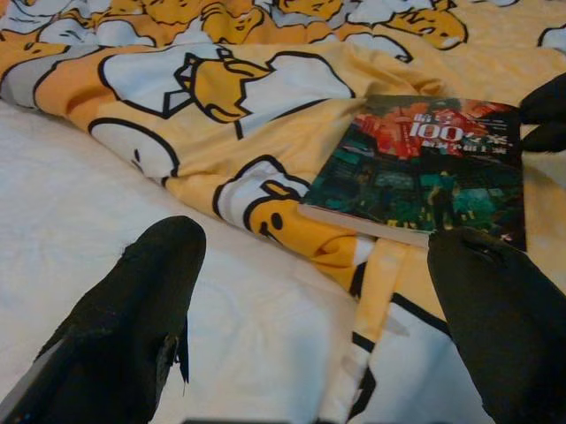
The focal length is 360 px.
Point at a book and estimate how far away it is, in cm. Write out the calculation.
Position in the image: (421, 165)
Opposite edges: (324, 166), (522, 175)
Span in the image = sqrt((522 - 324)**2 + (175 - 166)**2) = 198 px
Real span ~ 13.9 cm
Distance = focal length * real span / span in the image = 360 * 13.9 / 198 = 25.3 cm
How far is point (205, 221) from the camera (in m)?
0.287
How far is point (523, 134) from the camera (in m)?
0.302
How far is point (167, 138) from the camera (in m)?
0.301
